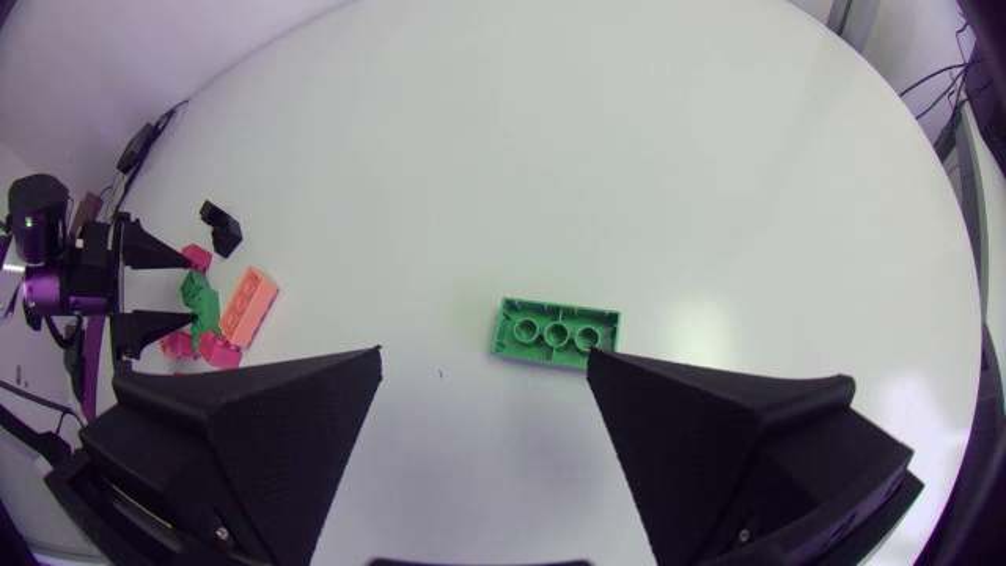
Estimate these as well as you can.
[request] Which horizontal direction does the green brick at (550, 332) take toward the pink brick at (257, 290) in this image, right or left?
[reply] left
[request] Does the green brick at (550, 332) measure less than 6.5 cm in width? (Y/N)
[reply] Y
